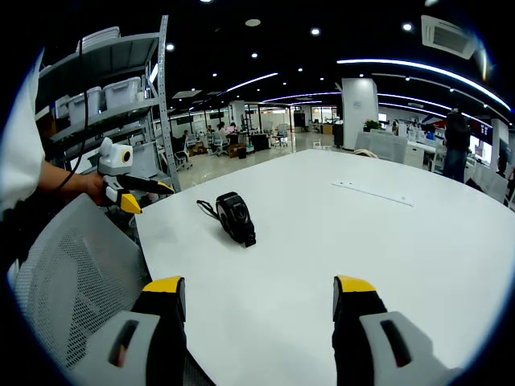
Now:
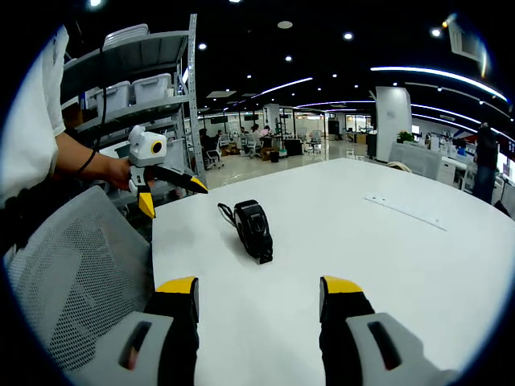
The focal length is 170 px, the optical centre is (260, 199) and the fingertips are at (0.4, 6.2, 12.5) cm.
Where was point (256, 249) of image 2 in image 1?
[240, 235]
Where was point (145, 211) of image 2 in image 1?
[129, 209]
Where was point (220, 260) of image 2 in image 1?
[208, 249]
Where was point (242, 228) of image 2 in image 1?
[226, 218]
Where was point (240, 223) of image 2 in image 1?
[223, 213]
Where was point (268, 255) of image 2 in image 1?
[252, 238]
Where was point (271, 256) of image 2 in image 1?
[254, 240]
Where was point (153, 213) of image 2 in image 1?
[139, 209]
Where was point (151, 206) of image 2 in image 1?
[136, 204]
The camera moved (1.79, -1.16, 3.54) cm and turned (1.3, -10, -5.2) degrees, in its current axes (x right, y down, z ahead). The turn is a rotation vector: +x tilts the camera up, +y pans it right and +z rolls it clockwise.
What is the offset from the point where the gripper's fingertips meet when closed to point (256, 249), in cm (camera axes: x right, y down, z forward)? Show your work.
Match in image 1: (240, 235)
Lens distortion: too large to triangulate
Estimated depth ~ 27.6 cm
Right of the camera ~ -0.6 cm
Down from the camera ~ 8.4 cm
From the fingertips = (right, down, depth) - fingertips = (-0.6, 8.4, 27.6) - (0.4, 6.2, 12.5) = (-1.0, 2.2, 15.1) cm
Between the fingers? no
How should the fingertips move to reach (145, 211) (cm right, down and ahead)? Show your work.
Match in image 1: (129, 209)
Lens distortion: too large to triangulate
Estimated depth ~ 23.2 cm
Right of the camera ~ -18.7 cm
Down from the camera ~ 1.9 cm
From the fingertips = (right, down, depth) - fingertips = (-18.7, 1.9, 23.2) - (0.4, 6.2, 12.5) = (-19.1, -4.3, 10.7) cm
Between the fingers? no
